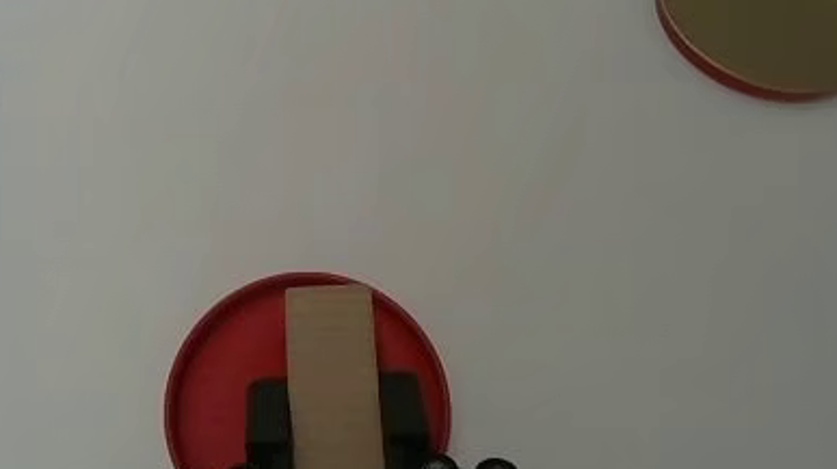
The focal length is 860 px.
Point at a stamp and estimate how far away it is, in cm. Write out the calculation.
Location: (336, 400)
Edges: (290, 410), (378, 405)
Apparent size = sqrt((378 - 290)^2 + (410 - 405)^2) = 88 px
Actual size ≈ 1.7 cm
Depth = focal length * actual size / apparent size = 860 * 1.7 / 88 = 16.6 cm
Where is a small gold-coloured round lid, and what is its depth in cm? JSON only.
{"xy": [768, 11], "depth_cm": 25.2}
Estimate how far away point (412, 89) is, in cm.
24.1
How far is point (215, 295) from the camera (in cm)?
21.3
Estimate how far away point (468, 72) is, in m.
0.24
